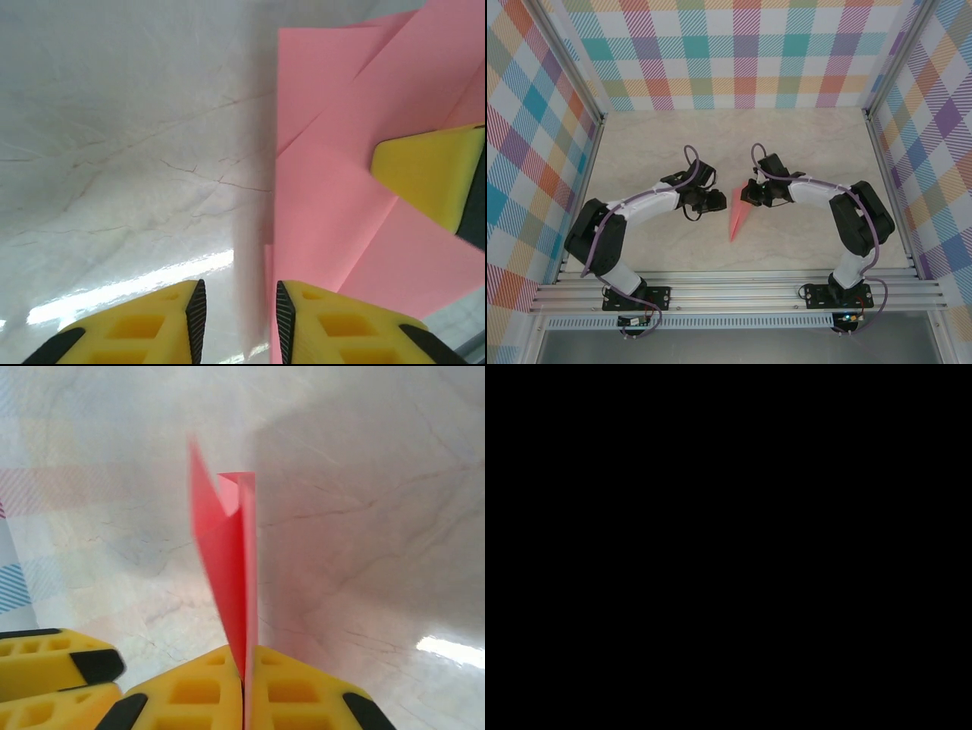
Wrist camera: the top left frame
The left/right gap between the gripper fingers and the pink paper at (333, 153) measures 0.05 m to the right.
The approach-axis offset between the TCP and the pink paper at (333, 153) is 0.08 m.
